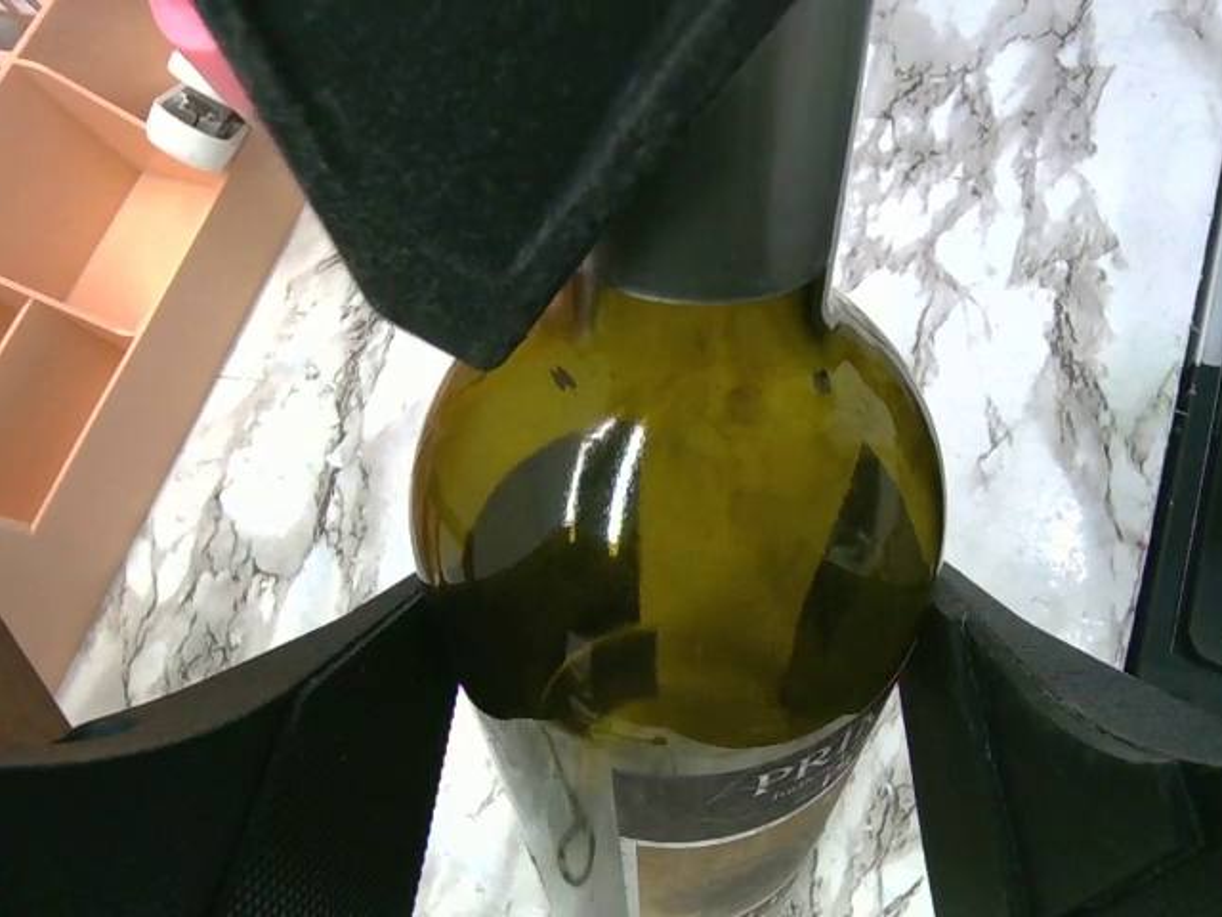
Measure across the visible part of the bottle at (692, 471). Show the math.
Actual size ≈ 6.6 cm
Edge pixels: (414, 516), (932, 434)
Size in the image = √((932 − 414)² + (516 − 434)²) = 524 px
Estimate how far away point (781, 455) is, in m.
0.09
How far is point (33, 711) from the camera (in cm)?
22.0
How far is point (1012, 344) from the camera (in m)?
0.32
